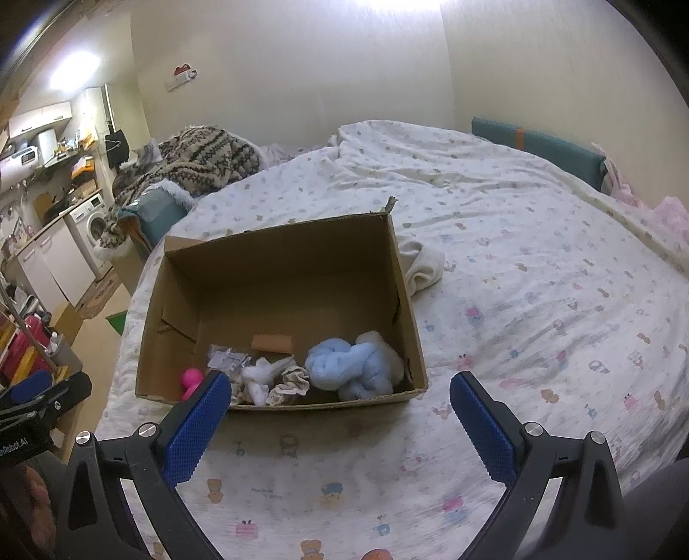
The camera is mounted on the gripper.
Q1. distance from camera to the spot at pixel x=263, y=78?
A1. 1.171 metres.

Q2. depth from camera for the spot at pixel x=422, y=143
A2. 1.049 metres.

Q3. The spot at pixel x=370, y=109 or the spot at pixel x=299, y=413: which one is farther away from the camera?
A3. The spot at pixel x=370, y=109.

